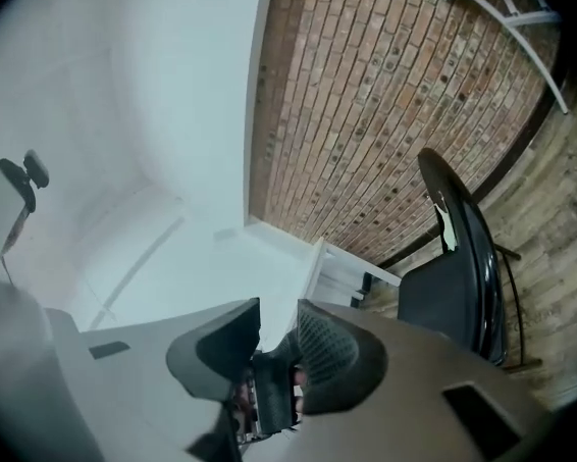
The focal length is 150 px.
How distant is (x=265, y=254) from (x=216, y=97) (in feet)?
3.985

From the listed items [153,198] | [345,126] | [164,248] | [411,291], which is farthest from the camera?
[153,198]

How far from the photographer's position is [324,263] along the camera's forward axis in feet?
4.726

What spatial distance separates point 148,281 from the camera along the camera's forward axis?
102.6cm

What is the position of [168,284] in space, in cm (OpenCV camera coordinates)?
(-102.2, 47.1, 107.8)

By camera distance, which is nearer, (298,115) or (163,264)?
(298,115)

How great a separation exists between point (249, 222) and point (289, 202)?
20.24 inches

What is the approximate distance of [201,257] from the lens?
4.157ft

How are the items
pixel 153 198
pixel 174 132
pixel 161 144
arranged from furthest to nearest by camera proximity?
pixel 153 198 → pixel 161 144 → pixel 174 132

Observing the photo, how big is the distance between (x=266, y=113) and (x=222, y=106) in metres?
0.245

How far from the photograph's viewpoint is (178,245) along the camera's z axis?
1273mm

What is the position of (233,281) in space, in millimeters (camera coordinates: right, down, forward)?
(-454, 434, 1220)

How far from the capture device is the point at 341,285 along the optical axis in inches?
55.24

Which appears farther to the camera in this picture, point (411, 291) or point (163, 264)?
point (163, 264)

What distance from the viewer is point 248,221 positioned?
1480 millimetres

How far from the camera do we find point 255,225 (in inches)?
58.41

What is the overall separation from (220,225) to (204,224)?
17.6 cm

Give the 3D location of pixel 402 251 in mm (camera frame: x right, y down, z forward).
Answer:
(904, 168, 1082)

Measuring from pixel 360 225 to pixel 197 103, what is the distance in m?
1.342

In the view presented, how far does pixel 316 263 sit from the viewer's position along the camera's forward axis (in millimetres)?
912

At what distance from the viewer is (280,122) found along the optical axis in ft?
2.454

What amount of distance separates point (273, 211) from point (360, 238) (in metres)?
0.754

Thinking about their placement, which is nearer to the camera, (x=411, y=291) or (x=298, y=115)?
(x=411, y=291)
